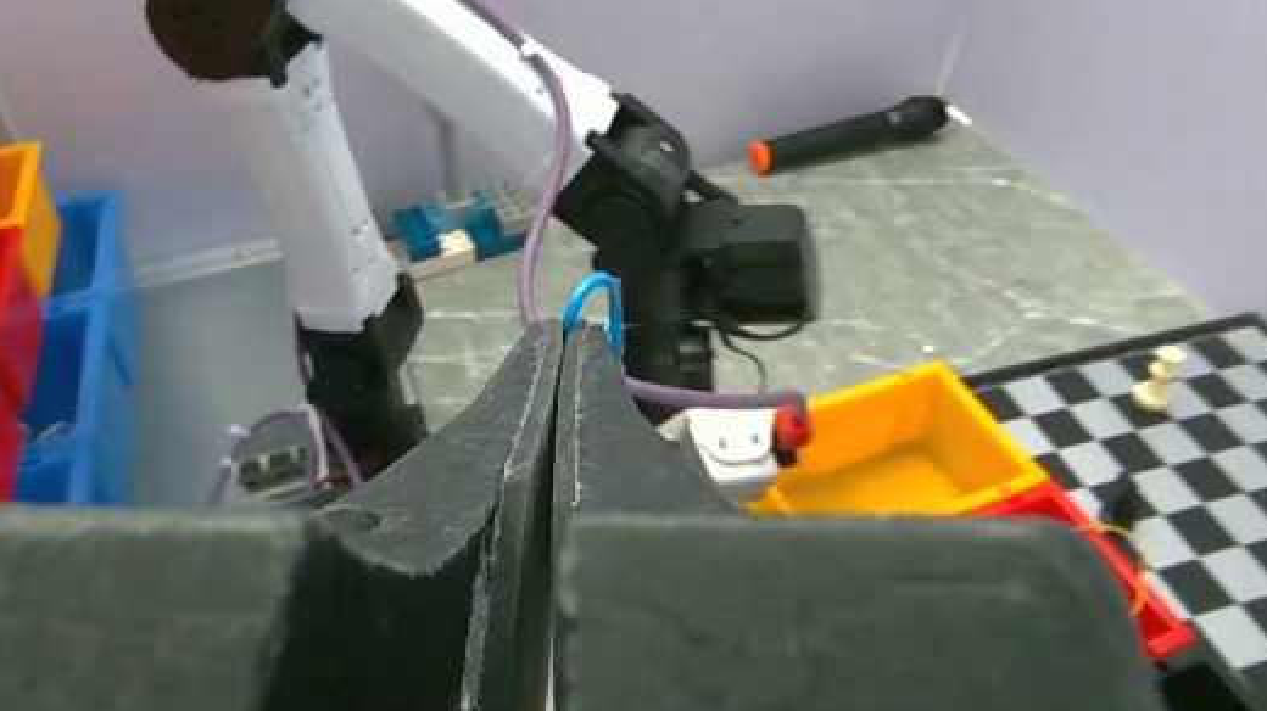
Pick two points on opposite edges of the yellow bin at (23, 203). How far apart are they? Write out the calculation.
Physical span ≈ 12.3 cm
Edges: (7, 146), (46, 294)
Span in pixels = √((46 − 7)² + (294 − 146)²) = 153 px
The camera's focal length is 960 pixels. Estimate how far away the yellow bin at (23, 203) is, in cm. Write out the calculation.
Distance = focal length × physical span ÷ span in pixels = 960 × 12.3 ÷ 153 = 77.2 cm
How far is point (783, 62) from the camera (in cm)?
108.2
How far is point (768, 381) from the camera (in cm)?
81.5
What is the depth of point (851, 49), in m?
1.106
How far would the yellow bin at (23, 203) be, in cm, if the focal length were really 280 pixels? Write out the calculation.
Distance = focal length × physical span ÷ span in pixels = 280 × 12.3 ÷ 153 = 22.5 cm
